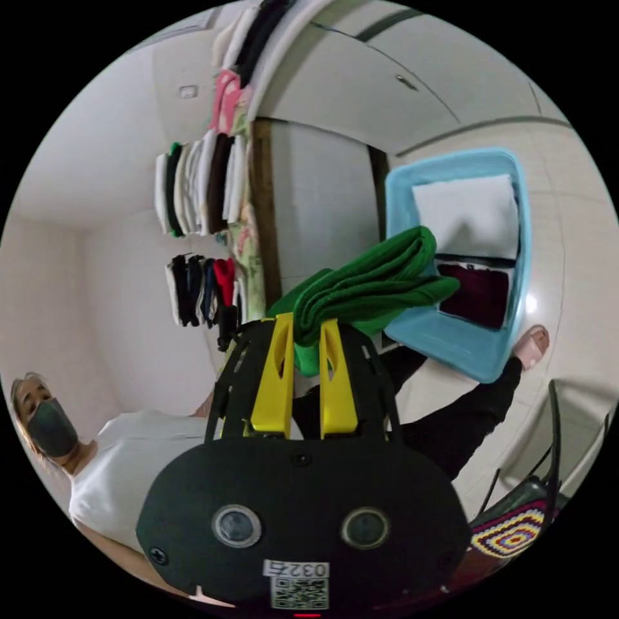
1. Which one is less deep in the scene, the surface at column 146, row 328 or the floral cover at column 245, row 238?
The floral cover at column 245, row 238
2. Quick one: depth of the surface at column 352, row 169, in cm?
52.5 cm
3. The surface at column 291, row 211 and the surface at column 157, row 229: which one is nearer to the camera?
The surface at column 291, row 211
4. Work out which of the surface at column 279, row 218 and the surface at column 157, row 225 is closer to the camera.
The surface at column 279, row 218
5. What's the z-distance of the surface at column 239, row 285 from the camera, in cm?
49.4 cm
